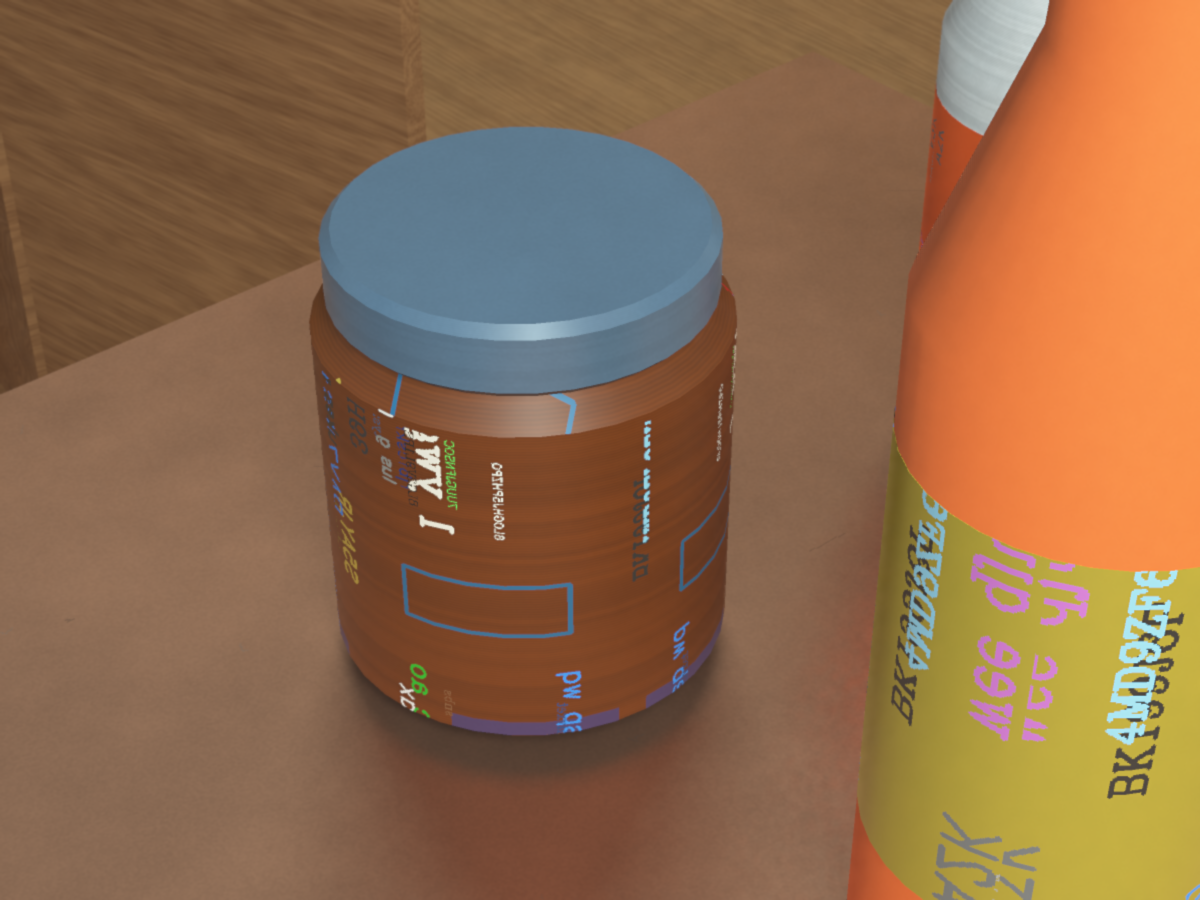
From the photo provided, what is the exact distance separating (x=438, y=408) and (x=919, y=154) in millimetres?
274

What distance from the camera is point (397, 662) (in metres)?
0.415

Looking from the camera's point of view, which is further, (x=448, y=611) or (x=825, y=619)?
(x=825, y=619)

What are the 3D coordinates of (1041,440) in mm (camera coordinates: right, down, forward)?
(57, -1, 277)

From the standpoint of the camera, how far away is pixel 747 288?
55.3 cm

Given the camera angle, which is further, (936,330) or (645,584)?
(645,584)

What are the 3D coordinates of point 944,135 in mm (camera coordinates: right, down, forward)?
(72, -66, 450)

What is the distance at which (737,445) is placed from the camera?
1.637 feet

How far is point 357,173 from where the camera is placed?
1.158 metres

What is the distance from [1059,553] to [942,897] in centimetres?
7.4

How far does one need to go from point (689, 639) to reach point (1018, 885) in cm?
11.1

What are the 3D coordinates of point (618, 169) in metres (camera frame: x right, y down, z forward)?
(0.003, -0.053, 0.406)

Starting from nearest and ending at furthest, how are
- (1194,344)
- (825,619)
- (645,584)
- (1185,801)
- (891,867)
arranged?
1. (1194,344)
2. (1185,801)
3. (891,867)
4. (645,584)
5. (825,619)

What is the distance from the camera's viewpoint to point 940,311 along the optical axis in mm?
285

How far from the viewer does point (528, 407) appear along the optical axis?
37.2cm

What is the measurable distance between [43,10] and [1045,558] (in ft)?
3.584

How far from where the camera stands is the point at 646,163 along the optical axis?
0.408 metres

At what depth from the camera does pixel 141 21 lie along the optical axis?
121.5 centimetres

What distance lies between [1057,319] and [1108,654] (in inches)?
2.02

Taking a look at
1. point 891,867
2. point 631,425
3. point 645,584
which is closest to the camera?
point 891,867

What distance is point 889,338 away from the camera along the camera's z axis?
21.04 inches
